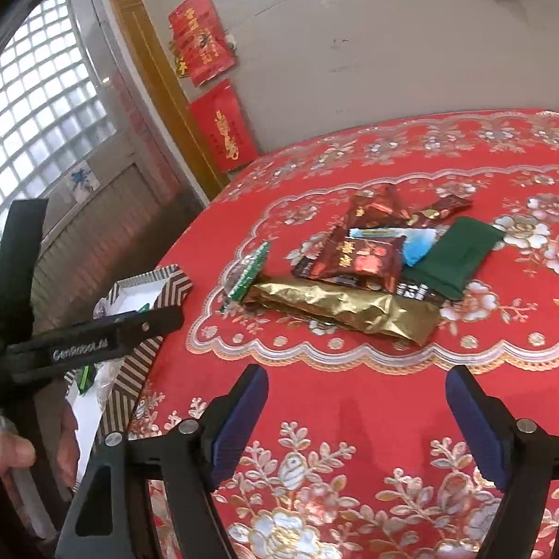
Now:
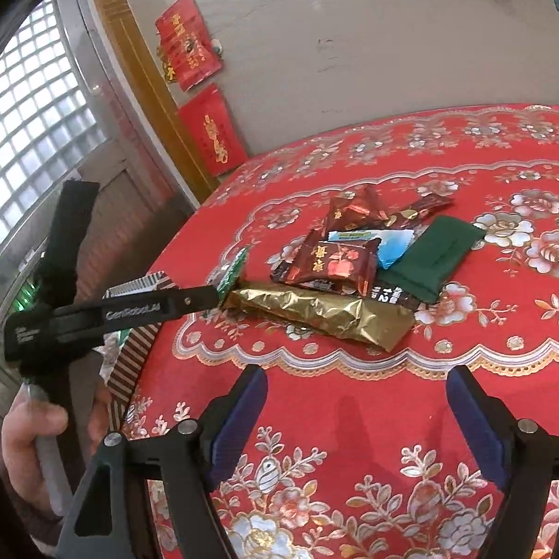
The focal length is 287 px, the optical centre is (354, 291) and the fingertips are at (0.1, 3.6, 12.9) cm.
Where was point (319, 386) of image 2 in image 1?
[346, 381]
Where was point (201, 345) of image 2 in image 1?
[217, 340]
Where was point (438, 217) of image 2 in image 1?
[458, 217]
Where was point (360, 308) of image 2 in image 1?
[390, 303]
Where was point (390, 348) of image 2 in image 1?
[421, 342]
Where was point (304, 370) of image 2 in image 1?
[330, 365]
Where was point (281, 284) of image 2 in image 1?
[303, 279]
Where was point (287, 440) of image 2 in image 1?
[313, 435]
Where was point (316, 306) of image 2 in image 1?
[344, 301]
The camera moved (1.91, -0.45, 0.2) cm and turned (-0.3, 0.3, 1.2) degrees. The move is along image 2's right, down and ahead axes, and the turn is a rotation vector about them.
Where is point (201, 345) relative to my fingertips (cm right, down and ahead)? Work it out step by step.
In image 1: (217, 340)
Lens distortion: too large to triangulate
Estimated depth ~ 25.9 cm
Right of the camera ~ -15.7 cm
Down from the camera ~ 5.5 cm
From the fingertips = (right, down, depth) - fingertips = (-15.7, 5.5, 25.9) - (0.1, 3.6, 12.9) = (-15.8, 1.9, 13.0) cm
Between the fingers? no
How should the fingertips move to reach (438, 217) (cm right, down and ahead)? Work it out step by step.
In image 1: (458, 217)
Lens distortion: too large to triangulate
Estimated depth ~ 26.3 cm
Right of the camera ~ 8.0 cm
Down from the camera ~ -7.2 cm
From the fingertips = (right, down, depth) - fingertips = (8.0, -7.2, 26.3) - (0.1, 3.6, 12.9) = (7.9, -10.8, 13.4) cm
Between the fingers? no
